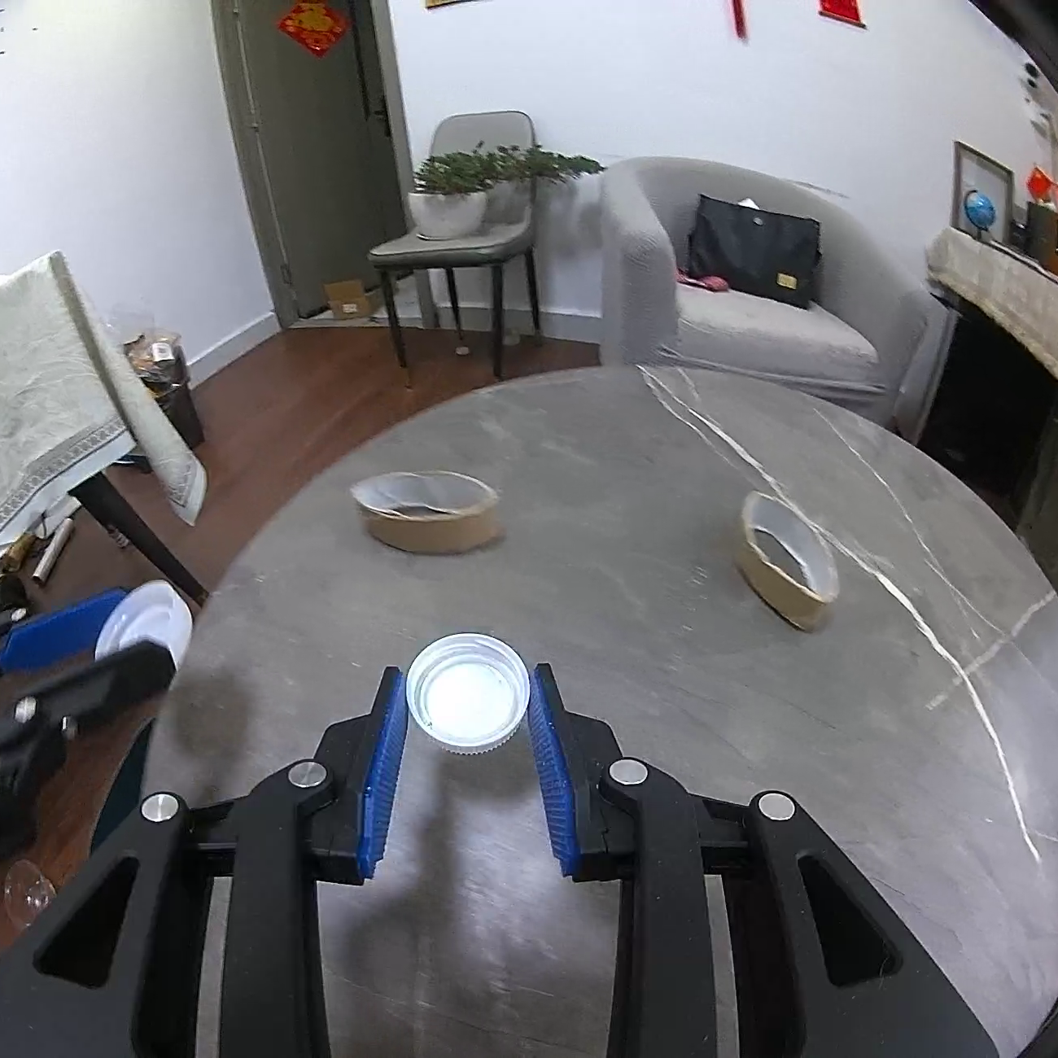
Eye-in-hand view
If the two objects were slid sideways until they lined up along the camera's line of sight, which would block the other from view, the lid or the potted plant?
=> the lid
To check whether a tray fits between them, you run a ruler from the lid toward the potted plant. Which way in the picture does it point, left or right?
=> right
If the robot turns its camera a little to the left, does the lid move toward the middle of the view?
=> yes
